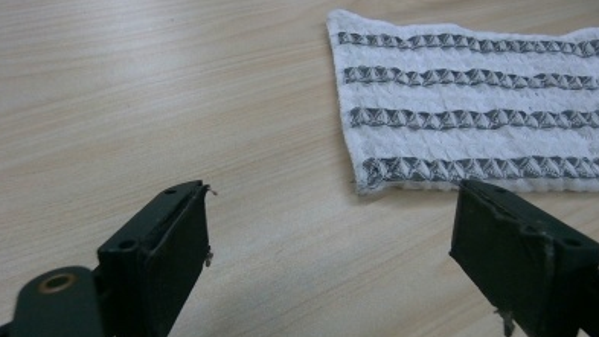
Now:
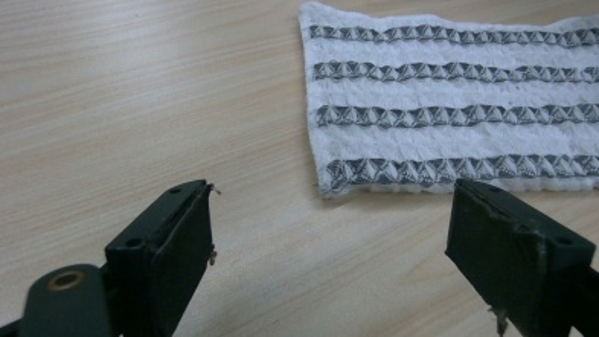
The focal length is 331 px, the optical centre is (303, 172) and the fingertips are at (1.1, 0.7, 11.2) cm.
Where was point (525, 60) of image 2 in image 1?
[542, 68]
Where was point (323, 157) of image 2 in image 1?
[359, 156]
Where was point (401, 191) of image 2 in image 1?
[432, 188]
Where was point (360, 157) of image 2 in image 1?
[394, 156]
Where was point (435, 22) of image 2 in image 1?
[456, 31]
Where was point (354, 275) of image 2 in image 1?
[391, 265]
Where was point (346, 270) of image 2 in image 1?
[384, 261]
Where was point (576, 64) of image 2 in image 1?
[592, 73]
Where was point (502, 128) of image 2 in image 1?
[524, 132]
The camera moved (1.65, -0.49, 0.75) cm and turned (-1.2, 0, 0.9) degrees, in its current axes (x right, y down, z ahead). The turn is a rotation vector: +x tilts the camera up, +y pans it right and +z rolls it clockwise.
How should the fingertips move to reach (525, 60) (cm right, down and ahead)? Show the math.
Same point in image 1: (542, 68)
Lens distortion: small
With the camera's turn undone = (542, 68) rotated by (1.2, 0, -0.9) degrees = (542, 57)
Shift in x = 542 - 525 = 17 px
Pixels from centre = 542 - 303 = 239 px
Depth = (focal length * move right - pixels from centre * move ahead) / shift = (331 * 1.65 - 239 * 0.75) / 17 = (546.15 - 179.25) / 17 = 366.9 / 17 = 21.6 cm
Right of the camera = (x - centre x) * depth / focal length = (525 - 303) * 21.6 / 331 = 14.5 cm
Down from the camera = (y - centre y) * depth / focal length = (60 - 172) * 21.6 / 331 = -7.3 cm
Offset = (right, down, depth) - fingertips = (14.5, -7.3, 21.6) - (1.1, 0.7, 11.2) = (13.4, -8.0, 10.4) cm
If I closed now, would that point be between the fingertips? no
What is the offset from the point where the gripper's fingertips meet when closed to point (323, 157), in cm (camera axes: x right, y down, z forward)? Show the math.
Same point in image 1: (359, 156)
Lens distortion: small
With the camera's turn undone = (359, 156) rotated by (1.2, 0, -0.9) degrees = (359, 148)
Shift in x = 359 - 323 = 36 px
Pixels from centre = 359 - 303 = 56 px
Depth = (focal length * move right - pixels from centre * move ahead) / shift = (331 * 1.65 - 56 * 0.75) / 36 = (546.15 - 42) / 36 = 504.15 / 36 = 14.0 cm
Right of the camera = (x - centre x) * depth / focal length = (323 - 303) * 14.0 / 331 = 0.8 cm
Down from the camera = (y - centre y) * depth / focal length = (157 - 172) * 14.0 / 331 = -0.6 cm
Offset = (right, down, depth) - fingertips = (0.8, -0.6, 14.0) - (1.1, 0.7, 11.2) = (-0.3, -1.3, 2.8) cm
If I closed now, would that point be between the fingertips? no
